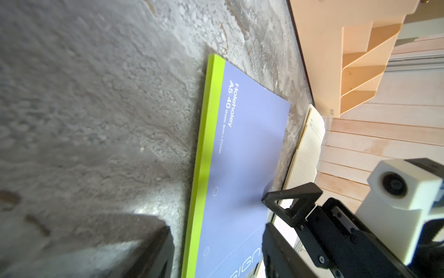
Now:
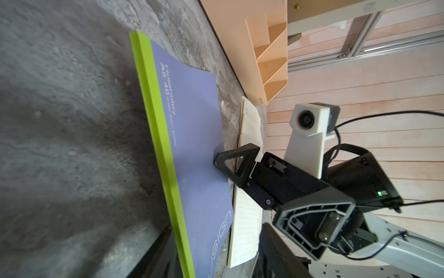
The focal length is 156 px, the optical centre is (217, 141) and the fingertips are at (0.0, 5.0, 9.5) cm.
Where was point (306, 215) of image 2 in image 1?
out of view
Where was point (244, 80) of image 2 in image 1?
[317, 87]
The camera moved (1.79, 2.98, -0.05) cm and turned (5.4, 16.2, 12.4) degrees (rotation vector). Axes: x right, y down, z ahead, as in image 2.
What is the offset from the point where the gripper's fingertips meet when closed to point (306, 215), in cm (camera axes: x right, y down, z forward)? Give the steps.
Match in image 1: out of view, so can't triangulate
Depth ≈ 14.7 cm
Right of the camera ≈ 8.4 cm
Down from the camera ≈ 6.5 cm
From the fingertips = (right, down, depth) − fingertips = (8.4, 6.5, 14.7) − (0.0, 5.0, 9.5) = (8.4, 1.5, 5.2) cm
Would the fingertips close on that exact spot? no
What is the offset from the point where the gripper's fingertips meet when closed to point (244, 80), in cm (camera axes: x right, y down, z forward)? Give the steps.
Match in image 1: (317, 87)
Lens distortion: small
Corrected for the turn = (317, 87) rotated by (-5.4, -16.2, -12.4) degrees = (251, 95)
Shift in y = 95 − 80 = 15 px
Pixels from centre = 95 − 141 = -46 px
Depth = (focal length × move down − pixels from centre × move ahead) / shift = (156 × 2.98 − (-46) × (-0.05)) / 15 = (464.88 − 2.3) / 15 = 462.58 / 15 = 30.8 cm
Right of the camera ≈ 5.3 cm
Down from the camera ≈ -11.5 cm
From the fingertips = (right, down, depth) − fingertips = (5.3, -11.5, 30.8) − (0.0, 5.0, 9.5) = (5.3, -16.5, 21.3) cm
Would the fingertips close on that exact spot? no
